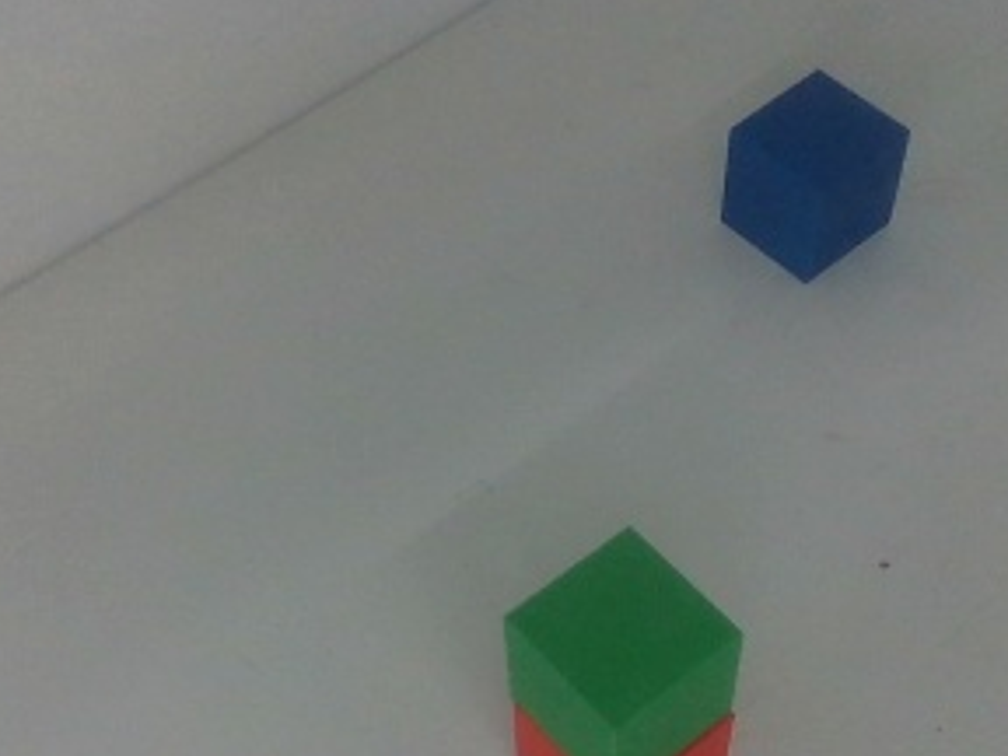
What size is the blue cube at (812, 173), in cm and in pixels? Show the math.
Physical size ≈ 6.9 cm
Edge pixels: (757, 247), (864, 104)
Size in the image = √((864 − 757)² + (247 − 104)²) = 179 px
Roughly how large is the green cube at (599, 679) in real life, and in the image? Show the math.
Physical size ≈ 6.2 cm
Edge pixels: (547, 729), (695, 590)
Size in the image = √((695 − 547)² + (729 − 590)²) = 203 px
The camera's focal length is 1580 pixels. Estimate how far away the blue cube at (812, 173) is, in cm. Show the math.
Depth = focal length × physical size / size in the image = 1580 × 6.9 / 179 = 60.9 cm
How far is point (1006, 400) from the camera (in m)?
0.623
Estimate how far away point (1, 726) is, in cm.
58.1
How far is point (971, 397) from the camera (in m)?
0.626
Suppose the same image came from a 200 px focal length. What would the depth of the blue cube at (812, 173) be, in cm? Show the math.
Depth = focal length × physical size / size in the image = 200 × 6.9 / 179 = 7.7 cm
